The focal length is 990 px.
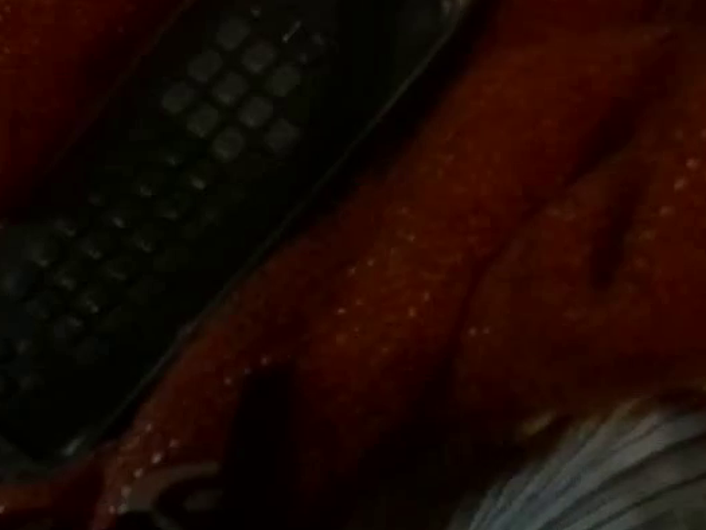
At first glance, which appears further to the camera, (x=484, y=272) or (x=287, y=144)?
(x=287, y=144)

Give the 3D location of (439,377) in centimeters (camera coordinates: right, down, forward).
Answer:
(1.6, 2.1, 18.2)

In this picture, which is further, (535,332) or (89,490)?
(89,490)

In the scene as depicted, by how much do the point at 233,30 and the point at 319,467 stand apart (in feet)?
0.299

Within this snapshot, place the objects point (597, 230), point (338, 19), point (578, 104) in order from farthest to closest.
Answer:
1. point (338, 19)
2. point (578, 104)
3. point (597, 230)

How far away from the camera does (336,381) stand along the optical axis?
0.182 metres

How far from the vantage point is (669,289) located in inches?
5.72

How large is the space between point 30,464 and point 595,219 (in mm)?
130

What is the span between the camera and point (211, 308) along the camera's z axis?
0.206 m

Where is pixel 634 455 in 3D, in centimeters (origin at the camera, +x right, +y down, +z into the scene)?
(5.3, 3.6, 18.5)

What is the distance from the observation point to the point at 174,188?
0.209 m

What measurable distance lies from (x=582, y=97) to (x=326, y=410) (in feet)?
0.246

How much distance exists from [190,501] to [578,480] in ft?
0.316

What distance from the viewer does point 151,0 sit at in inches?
8.24

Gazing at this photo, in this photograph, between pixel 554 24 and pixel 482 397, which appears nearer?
pixel 482 397

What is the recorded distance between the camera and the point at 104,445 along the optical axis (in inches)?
8.18

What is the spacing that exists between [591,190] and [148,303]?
0.315 feet

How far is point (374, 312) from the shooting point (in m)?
0.185

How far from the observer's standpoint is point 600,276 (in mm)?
157

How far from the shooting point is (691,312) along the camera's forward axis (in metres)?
0.146

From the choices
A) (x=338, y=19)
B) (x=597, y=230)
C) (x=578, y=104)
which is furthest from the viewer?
(x=338, y=19)

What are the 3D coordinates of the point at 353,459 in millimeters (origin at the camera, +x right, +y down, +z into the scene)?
(0, 36, 184)

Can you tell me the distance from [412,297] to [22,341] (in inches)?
3.51
